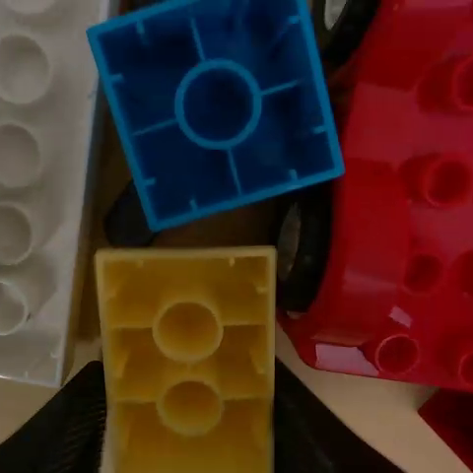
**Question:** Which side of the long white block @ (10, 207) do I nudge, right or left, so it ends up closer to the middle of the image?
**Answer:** left

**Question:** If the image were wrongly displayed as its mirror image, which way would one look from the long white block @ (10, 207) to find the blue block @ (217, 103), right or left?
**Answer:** left

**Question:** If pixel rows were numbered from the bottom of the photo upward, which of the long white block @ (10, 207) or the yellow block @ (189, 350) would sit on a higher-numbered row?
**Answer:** the long white block

